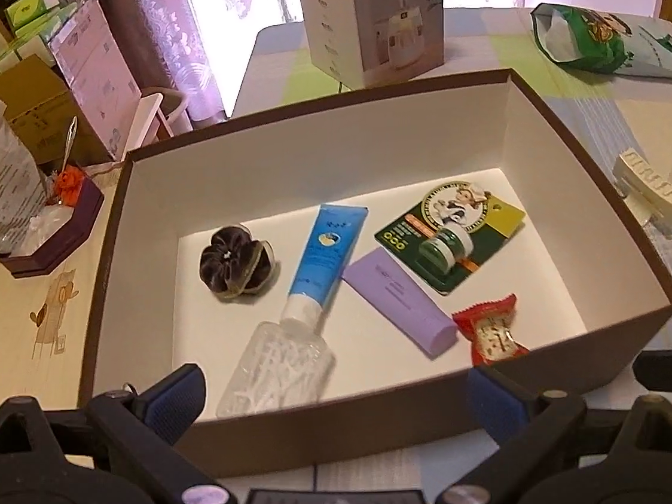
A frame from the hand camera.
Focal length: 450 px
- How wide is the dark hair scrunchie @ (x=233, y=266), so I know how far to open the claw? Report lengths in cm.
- 6.3 cm
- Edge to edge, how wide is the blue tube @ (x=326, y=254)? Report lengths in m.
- 0.036 m
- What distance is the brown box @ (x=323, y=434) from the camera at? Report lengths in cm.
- 23.3 cm
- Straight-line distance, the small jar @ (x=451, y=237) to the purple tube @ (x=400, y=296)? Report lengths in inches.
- 2.6 in
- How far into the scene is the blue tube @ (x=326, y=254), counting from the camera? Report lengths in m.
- 0.378 m
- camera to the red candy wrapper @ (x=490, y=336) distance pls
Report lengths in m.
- 0.300 m
